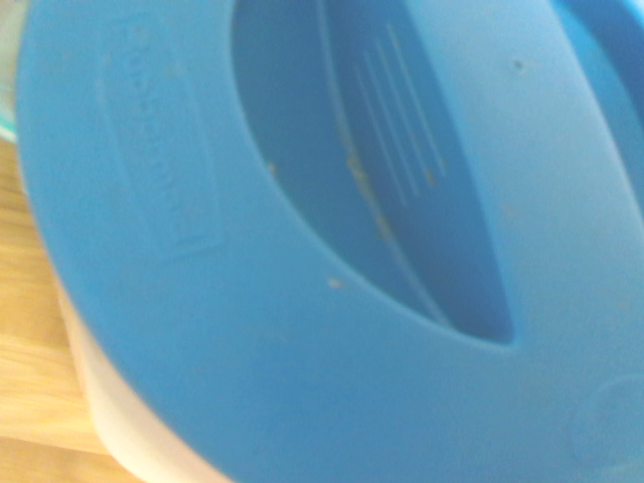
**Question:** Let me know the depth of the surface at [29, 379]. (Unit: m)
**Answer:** 0.324

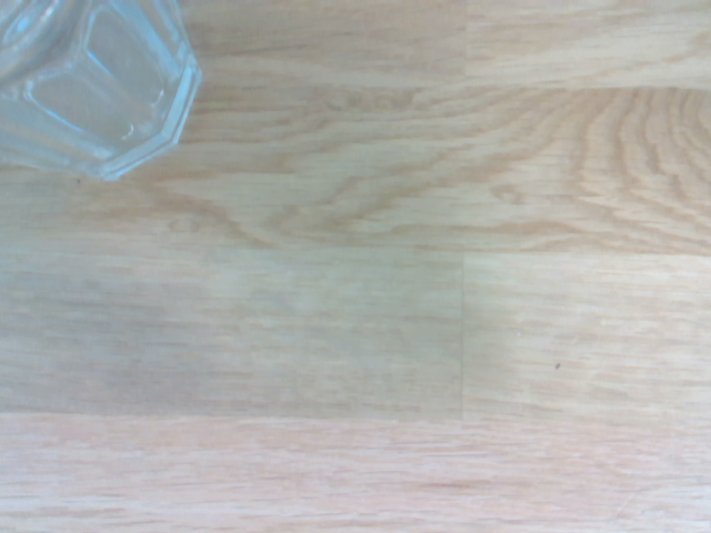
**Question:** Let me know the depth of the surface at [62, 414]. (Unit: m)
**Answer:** 0.205

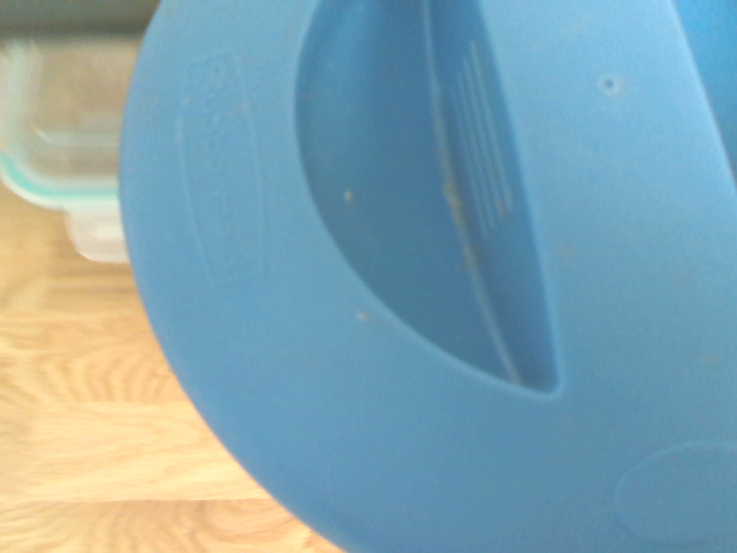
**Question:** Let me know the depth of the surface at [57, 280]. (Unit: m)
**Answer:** 0.394

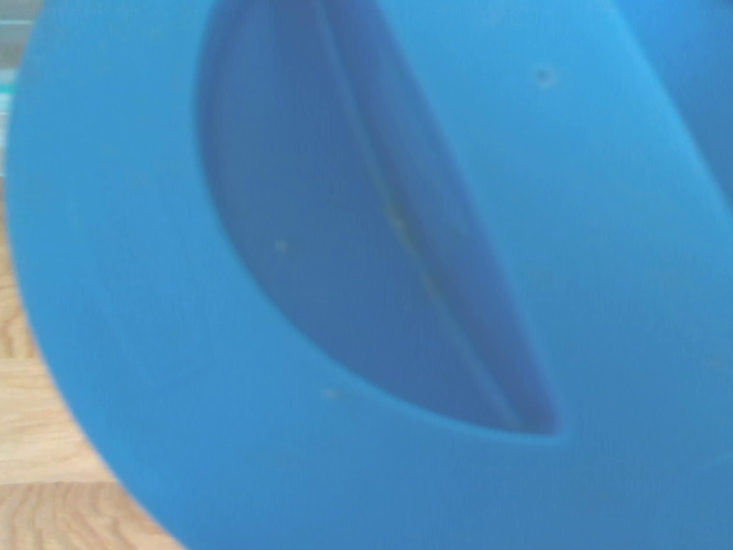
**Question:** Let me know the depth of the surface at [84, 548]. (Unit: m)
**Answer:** 0.309

